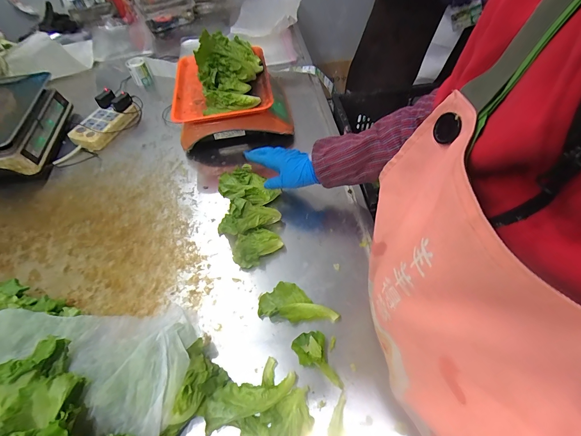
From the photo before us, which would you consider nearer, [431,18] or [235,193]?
[235,193]

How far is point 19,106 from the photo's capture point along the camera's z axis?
875mm

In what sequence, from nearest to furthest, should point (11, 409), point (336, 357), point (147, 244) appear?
point (11, 409), point (336, 357), point (147, 244)

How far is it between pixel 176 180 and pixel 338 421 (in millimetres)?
591

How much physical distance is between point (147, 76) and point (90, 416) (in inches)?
37.00

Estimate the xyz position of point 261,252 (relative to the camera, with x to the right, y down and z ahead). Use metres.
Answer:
(-0.055, 0.067, 0.558)

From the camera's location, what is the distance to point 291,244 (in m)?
0.597

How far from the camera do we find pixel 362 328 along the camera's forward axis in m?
0.492

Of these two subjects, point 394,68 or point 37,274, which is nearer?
point 37,274

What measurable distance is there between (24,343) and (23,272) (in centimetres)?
22.2

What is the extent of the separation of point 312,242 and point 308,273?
7.1cm

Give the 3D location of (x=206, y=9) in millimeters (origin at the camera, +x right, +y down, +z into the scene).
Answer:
(-371, -918, 1287)

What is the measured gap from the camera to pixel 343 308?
50.6 centimetres

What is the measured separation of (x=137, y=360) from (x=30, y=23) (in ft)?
5.525

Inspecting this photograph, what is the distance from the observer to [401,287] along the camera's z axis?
23.3 centimetres

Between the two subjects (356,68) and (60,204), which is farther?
(356,68)

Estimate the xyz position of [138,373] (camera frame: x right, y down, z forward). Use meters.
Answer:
(-0.202, 0.206, 0.383)

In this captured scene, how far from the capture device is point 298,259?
0.567 meters

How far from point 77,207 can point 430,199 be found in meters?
0.762

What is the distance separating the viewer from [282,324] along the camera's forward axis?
0.504 meters

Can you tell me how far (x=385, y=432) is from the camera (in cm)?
40.6

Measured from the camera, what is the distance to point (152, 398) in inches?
14.68

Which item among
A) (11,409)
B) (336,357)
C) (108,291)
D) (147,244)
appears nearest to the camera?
(11,409)
